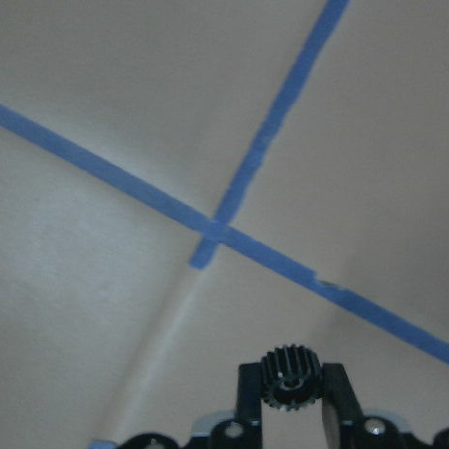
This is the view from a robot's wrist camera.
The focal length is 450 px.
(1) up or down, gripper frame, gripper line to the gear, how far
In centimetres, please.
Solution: 1.4cm up
